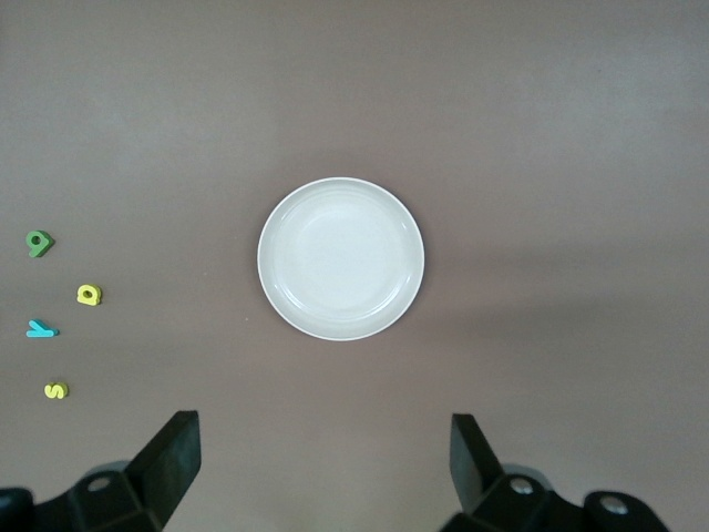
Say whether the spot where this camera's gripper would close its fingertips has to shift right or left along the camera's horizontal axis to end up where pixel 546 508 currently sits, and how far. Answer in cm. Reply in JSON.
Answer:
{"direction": "right", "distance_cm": 5.5}

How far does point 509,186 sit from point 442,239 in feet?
0.332

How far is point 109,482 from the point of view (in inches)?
4.21

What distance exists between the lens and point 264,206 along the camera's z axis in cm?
51.9

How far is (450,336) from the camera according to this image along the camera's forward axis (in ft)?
1.816

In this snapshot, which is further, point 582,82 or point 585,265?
point 585,265

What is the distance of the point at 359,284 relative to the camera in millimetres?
536

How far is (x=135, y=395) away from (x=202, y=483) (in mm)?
158

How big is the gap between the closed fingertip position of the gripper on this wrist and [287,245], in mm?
376

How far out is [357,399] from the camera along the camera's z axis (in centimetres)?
57.3

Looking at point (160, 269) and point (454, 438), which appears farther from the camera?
point (160, 269)

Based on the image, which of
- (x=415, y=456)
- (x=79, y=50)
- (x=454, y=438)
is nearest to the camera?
(x=454, y=438)

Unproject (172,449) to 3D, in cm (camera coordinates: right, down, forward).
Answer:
(-5.5, 5.4, 12.7)

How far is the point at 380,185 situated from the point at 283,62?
0.584ft

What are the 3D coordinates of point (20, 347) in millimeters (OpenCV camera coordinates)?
(-442, 105, 557)

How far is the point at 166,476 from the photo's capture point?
0.123 m

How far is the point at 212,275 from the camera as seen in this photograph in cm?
53.7

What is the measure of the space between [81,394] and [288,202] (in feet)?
1.273

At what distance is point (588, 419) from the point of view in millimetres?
577

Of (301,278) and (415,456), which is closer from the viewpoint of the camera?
(301,278)

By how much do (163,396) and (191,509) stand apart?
180mm

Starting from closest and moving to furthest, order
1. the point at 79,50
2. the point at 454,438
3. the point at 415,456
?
the point at 454,438 → the point at 79,50 → the point at 415,456

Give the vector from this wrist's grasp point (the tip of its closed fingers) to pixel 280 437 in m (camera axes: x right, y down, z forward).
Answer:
(-0.094, 0.172, 0.421)

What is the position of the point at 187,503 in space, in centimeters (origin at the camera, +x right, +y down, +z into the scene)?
(-24.3, 33.8, 60.8)

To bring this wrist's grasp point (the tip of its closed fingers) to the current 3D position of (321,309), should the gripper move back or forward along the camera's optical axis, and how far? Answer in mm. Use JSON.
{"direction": "forward", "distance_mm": 378}

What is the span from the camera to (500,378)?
1.854 ft

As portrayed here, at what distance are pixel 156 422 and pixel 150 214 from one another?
0.284 m
